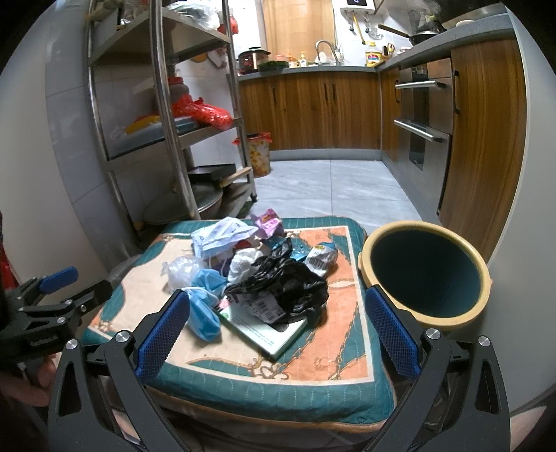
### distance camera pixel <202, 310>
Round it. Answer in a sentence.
From the lens, pixel <202, 310> is about 25 centimeters away.

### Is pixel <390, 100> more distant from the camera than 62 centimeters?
Yes.

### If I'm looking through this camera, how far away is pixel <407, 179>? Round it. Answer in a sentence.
From where the picture was taken, pixel <407, 179> is about 100 centimeters away.

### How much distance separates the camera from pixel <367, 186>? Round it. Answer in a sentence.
The camera sees pixel <367, 186> at a depth of 119 centimeters.

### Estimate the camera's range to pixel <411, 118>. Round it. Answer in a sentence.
The depth of pixel <411, 118> is 81 centimeters.

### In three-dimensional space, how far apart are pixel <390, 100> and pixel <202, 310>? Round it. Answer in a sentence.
A string stretched from pixel <390, 100> to pixel <202, 310> would measure 153 centimeters.

